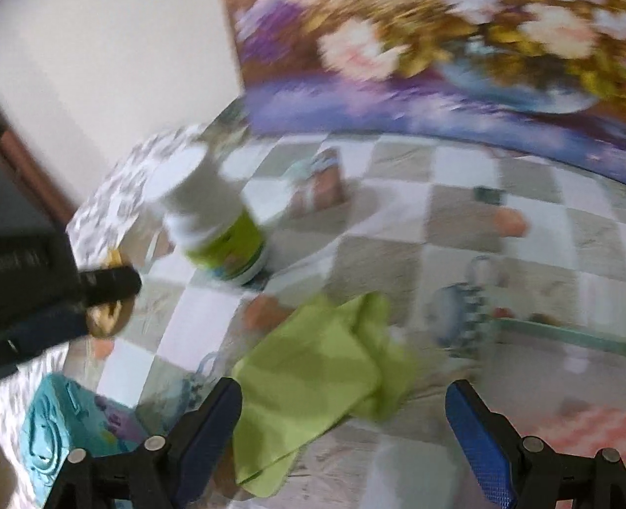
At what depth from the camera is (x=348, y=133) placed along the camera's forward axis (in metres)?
0.328

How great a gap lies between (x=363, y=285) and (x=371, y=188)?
3.89 inches

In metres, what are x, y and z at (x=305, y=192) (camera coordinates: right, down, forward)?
(-0.007, -0.058, 0.280)

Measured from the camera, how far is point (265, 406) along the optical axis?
16.6cm

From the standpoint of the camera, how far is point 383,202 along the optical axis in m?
0.246

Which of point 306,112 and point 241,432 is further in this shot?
point 306,112

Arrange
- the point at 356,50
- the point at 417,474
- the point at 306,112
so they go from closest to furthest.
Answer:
the point at 417,474 < the point at 356,50 < the point at 306,112

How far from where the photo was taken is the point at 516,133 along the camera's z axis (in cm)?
24.1

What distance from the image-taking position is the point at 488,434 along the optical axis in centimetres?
6.4

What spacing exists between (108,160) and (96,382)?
28.13 inches

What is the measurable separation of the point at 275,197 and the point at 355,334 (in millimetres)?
162

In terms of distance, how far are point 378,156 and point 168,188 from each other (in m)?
0.203

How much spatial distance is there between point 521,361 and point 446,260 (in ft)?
0.286

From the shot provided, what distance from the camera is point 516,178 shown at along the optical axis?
22.7 cm

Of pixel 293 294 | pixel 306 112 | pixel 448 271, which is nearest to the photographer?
pixel 448 271

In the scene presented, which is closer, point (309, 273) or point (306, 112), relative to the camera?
point (309, 273)

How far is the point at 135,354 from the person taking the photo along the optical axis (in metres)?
0.224

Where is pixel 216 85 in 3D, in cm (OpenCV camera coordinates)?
(-16.4, -28.7, 43.6)

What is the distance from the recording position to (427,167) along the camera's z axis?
26.0cm

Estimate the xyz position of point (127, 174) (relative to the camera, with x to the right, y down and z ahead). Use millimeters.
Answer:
(-337, -157, 466)

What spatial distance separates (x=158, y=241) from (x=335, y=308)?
0.710 ft

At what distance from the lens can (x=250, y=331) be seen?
207mm

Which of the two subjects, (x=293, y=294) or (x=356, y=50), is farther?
(x=356, y=50)
